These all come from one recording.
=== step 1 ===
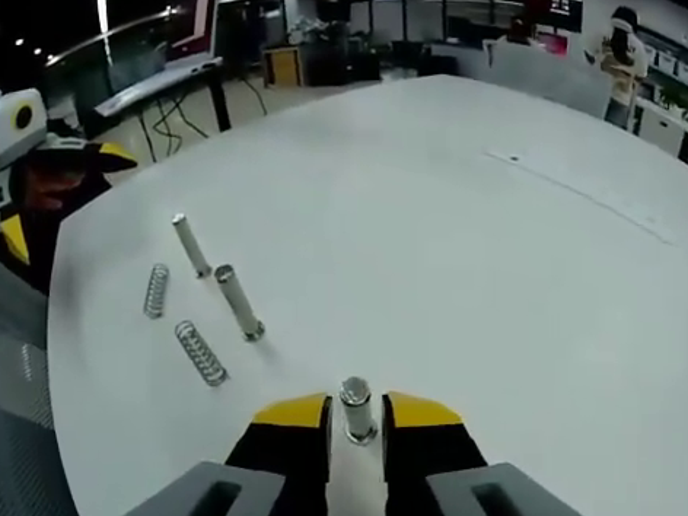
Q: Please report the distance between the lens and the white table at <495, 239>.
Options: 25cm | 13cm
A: 25cm
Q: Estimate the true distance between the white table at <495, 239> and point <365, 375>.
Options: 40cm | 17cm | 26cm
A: 17cm
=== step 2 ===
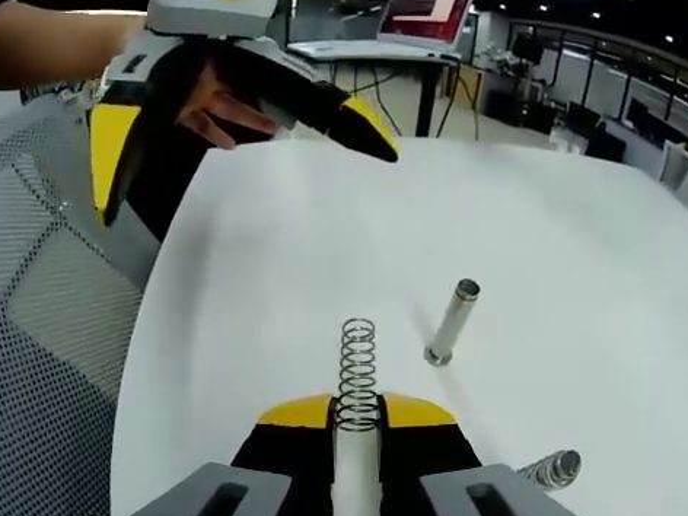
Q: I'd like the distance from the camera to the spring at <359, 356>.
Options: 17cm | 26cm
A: 17cm
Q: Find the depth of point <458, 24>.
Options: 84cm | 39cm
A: 39cm
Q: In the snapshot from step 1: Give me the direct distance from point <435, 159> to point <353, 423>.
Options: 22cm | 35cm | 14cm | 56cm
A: 35cm
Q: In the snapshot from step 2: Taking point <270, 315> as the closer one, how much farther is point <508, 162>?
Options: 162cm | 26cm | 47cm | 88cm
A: 26cm
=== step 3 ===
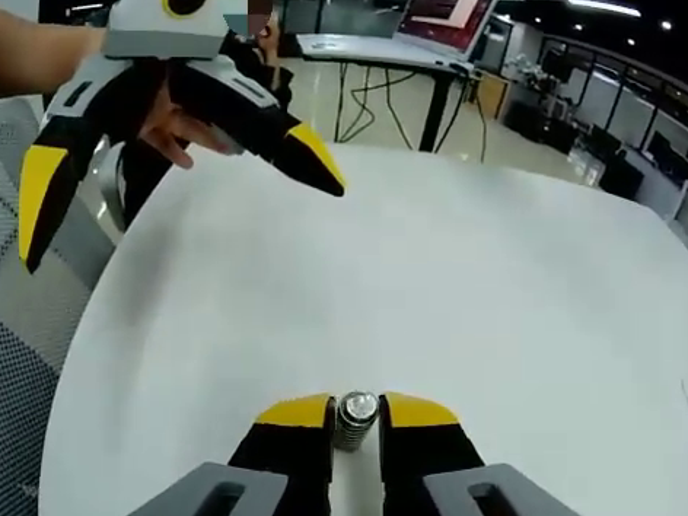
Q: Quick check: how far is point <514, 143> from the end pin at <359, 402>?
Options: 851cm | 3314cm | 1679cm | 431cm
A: 431cm
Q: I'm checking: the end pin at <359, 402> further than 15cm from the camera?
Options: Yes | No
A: No
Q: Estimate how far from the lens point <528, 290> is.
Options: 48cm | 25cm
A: 25cm
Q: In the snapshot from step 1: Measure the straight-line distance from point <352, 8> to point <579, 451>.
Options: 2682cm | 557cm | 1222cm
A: 557cm
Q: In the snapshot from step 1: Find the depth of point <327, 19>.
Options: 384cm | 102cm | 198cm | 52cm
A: 384cm
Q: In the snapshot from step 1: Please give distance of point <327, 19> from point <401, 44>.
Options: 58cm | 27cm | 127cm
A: 127cm
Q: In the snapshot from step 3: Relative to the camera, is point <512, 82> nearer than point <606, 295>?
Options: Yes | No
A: No
